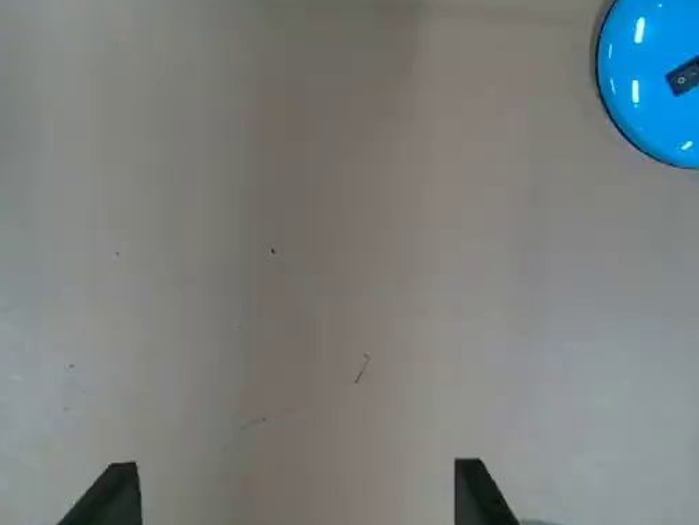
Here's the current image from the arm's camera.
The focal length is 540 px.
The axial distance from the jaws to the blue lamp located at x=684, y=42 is 7 inches.
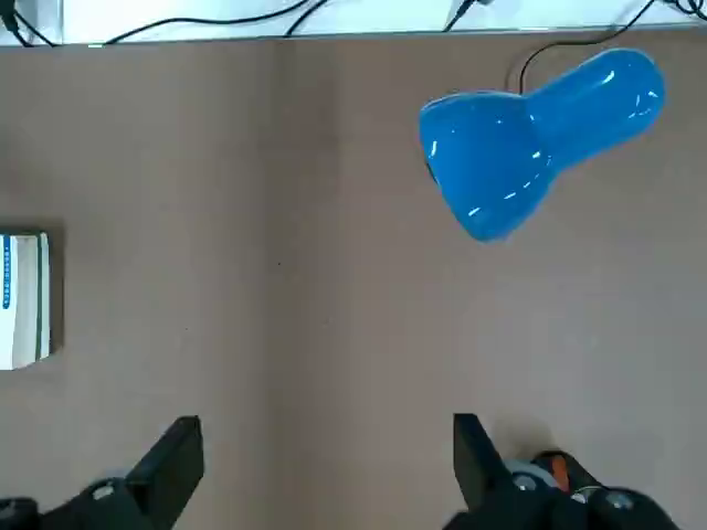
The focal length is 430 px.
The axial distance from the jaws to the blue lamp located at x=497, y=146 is 5 inches.
